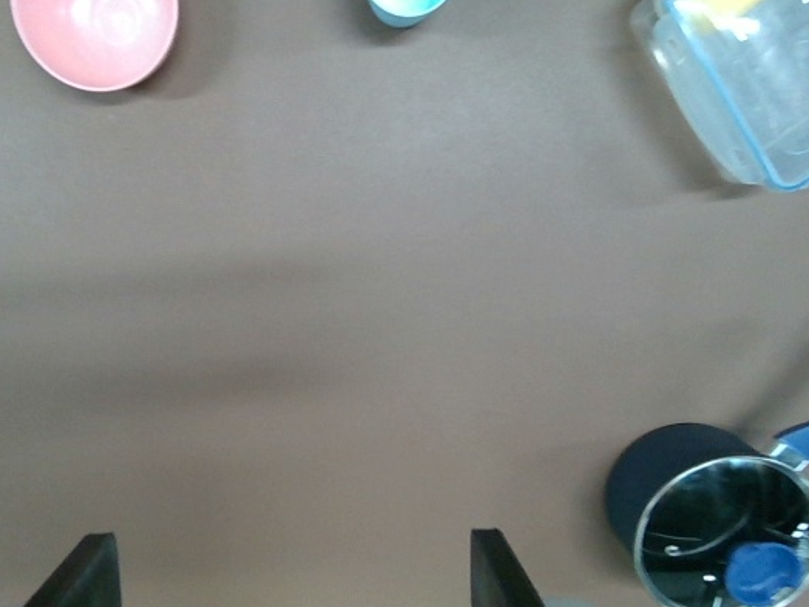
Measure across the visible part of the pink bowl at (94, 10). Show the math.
True size ≈ 13.5 cm
Edges: (14, 19), (178, 19)
Size in the image = 178 − 14 = 164 px
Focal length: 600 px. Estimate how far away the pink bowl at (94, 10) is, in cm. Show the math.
Distance = focal length × true size ÷ size in the image = 600 × 13.5 ÷ 164 = 49.4 cm
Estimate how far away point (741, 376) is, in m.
0.59
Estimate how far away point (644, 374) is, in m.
0.59
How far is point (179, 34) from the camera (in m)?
0.53
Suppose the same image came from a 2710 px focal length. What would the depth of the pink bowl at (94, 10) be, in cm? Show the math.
Distance = focal length × true size ÷ size in the image = 2710 × 13.5 ÷ 164 = 223.1 cm
